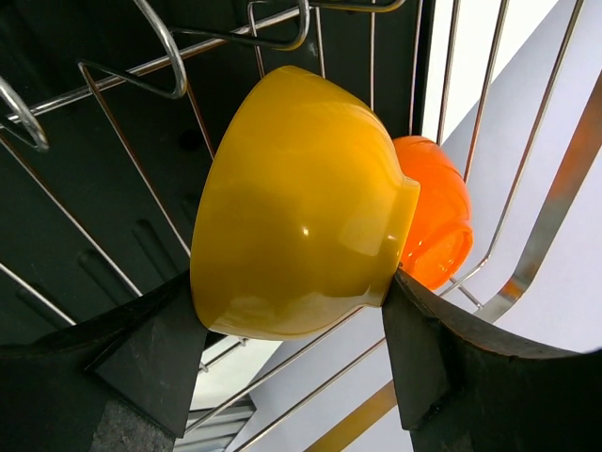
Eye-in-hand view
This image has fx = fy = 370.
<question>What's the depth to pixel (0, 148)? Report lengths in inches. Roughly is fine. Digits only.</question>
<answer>6</answer>
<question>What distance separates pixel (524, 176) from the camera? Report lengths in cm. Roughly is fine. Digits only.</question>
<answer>36</answer>
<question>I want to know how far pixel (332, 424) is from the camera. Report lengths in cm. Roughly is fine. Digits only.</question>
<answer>40</answer>
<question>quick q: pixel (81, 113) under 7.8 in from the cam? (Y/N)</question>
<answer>Y</answer>
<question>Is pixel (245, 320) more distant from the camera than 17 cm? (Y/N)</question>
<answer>N</answer>
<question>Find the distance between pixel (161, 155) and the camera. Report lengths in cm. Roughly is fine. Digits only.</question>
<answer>19</answer>
